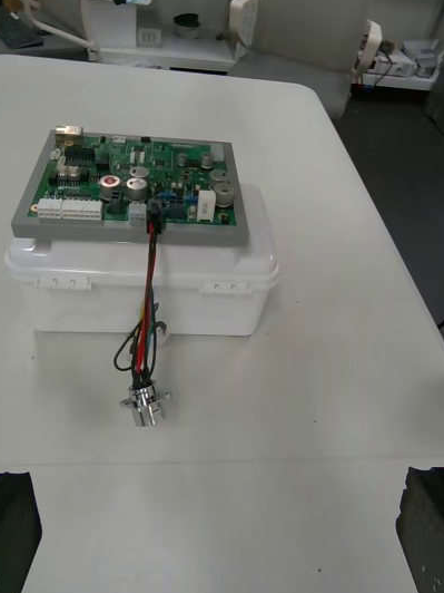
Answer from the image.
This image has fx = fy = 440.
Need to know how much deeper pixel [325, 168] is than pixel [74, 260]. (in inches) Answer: ~16 inches.
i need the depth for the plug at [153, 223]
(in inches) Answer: ~14 inches.
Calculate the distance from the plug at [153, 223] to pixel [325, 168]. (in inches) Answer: ~21 inches.
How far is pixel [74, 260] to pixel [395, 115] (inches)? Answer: ~113 inches.
